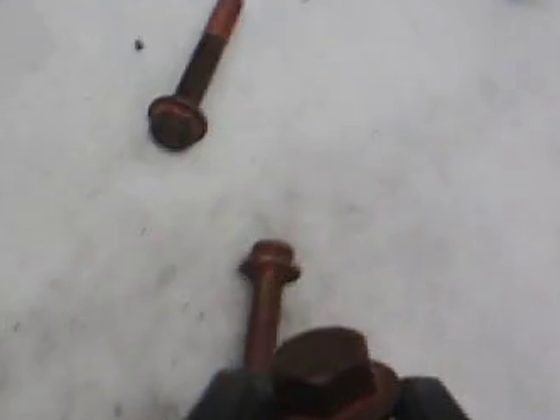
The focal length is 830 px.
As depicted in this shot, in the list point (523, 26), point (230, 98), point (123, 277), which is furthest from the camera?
point (523, 26)

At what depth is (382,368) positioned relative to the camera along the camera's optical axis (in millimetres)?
111

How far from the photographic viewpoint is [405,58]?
0.36 metres

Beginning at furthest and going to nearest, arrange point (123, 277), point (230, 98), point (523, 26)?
point (523, 26) → point (230, 98) → point (123, 277)

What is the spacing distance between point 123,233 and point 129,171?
0.079 ft

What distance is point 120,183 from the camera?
0.29 m

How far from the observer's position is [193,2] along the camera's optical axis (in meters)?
0.34

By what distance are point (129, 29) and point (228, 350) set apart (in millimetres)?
129

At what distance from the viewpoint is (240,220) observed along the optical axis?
0.970 feet

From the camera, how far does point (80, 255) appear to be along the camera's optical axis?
268mm

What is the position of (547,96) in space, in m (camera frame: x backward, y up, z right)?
(-0.387, 0.053, 0.125)

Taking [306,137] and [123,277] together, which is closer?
[123,277]

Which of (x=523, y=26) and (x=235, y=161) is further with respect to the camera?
(x=523, y=26)

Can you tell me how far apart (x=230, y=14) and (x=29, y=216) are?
0.11 metres

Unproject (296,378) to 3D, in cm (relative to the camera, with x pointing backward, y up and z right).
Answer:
(-10.4, -2.1, 0.2)

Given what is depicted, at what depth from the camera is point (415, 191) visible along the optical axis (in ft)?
1.09

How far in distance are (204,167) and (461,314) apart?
0.11 m

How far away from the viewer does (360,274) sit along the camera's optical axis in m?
0.30

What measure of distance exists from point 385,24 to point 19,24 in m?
0.16

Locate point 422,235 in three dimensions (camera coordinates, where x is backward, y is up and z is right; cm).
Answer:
(-32.2, -1.0, 5.6)

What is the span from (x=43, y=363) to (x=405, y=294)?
0.13 meters

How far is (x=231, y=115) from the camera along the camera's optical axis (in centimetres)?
31.6

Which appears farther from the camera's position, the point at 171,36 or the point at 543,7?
the point at 543,7
